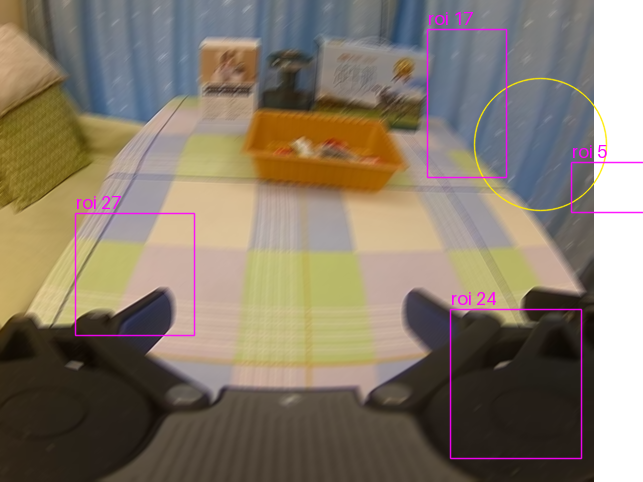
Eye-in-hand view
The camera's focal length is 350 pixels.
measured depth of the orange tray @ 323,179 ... 58.8 centimeters.
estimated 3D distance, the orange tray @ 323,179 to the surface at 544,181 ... 99.3 centimeters.
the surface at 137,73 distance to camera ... 115.8 centimeters.
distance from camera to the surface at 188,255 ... 45.5 centimeters.
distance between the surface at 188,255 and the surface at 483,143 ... 98.6 centimeters.
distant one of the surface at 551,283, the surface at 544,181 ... The surface at 544,181.
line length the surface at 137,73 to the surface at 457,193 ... 120.3 centimeters.
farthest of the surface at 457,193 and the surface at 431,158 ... The surface at 431,158.
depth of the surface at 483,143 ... 100.3 centimeters.
